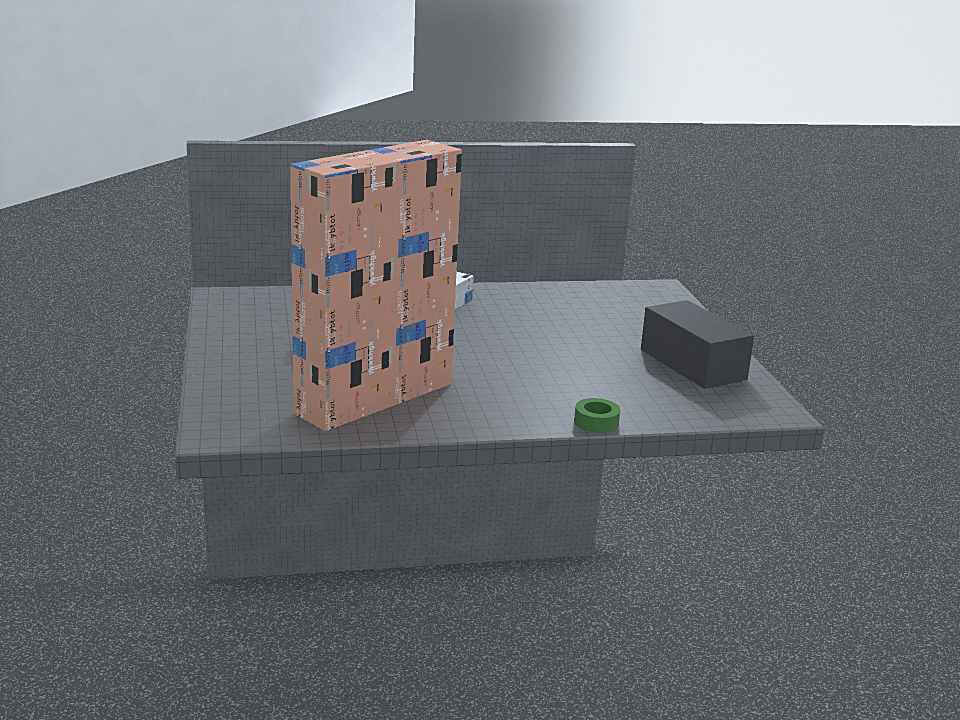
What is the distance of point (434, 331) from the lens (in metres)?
1.39

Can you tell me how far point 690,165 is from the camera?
542.0 cm

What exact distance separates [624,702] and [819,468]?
1020mm

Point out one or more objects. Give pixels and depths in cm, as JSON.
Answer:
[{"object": "box", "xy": [373, 278], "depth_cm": 129.0}]

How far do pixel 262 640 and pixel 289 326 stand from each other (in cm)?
73.7

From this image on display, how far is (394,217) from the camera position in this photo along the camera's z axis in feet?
4.21

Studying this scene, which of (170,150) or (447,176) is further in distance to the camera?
(170,150)

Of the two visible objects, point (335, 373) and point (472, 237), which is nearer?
point (335, 373)

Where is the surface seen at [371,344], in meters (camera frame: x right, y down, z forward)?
(-0.121, -0.017, 1.320)

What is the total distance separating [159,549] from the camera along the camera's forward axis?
7.618ft

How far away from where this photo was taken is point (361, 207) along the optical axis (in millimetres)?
1245

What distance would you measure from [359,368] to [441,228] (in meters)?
0.18

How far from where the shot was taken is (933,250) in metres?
4.40

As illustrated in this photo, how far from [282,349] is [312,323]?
0.821 feet

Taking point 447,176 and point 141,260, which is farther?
point 141,260

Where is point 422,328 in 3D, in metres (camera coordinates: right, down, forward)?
(-0.066, -0.036, 1.372)

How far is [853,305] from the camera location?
3.81 metres

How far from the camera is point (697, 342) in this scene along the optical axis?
1464 mm
